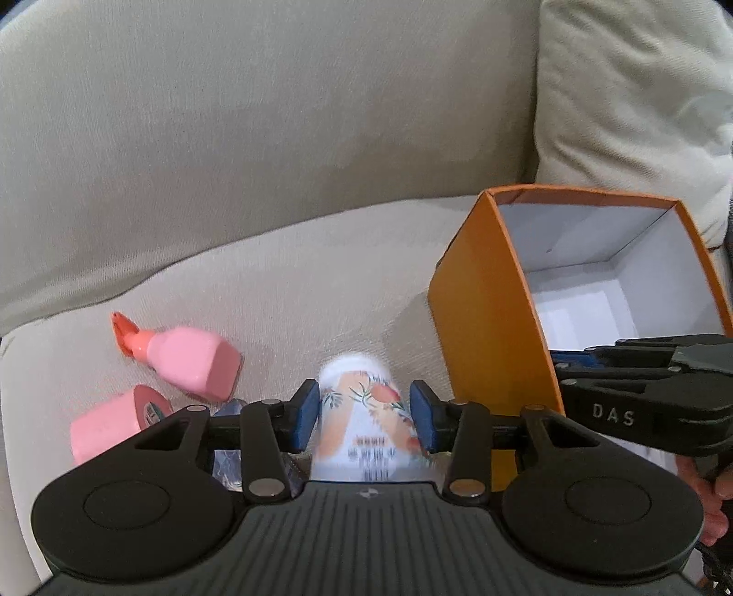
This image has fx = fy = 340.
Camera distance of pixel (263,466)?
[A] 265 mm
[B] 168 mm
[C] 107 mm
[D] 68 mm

[D]

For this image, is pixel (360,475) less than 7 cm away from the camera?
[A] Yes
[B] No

[B]

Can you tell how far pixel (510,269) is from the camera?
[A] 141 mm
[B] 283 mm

[A]

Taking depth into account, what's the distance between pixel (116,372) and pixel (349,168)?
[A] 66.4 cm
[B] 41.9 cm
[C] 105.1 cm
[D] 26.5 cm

[D]

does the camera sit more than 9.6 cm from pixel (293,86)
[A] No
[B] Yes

[B]

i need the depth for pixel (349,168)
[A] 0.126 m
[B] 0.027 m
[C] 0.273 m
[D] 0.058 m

[C]

